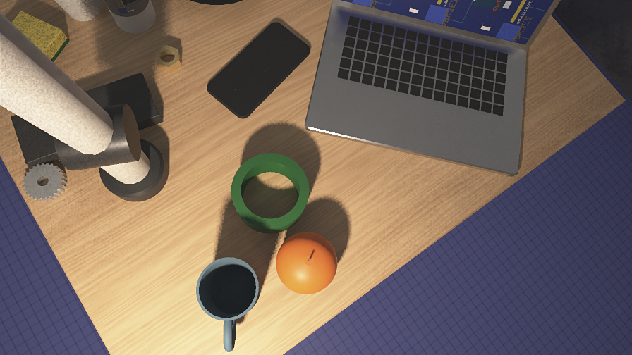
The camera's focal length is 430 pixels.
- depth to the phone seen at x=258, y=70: 64cm.
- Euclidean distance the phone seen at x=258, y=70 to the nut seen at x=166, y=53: 14cm.
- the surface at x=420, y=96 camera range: 66cm.
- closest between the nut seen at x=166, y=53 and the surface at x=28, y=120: The surface at x=28, y=120.
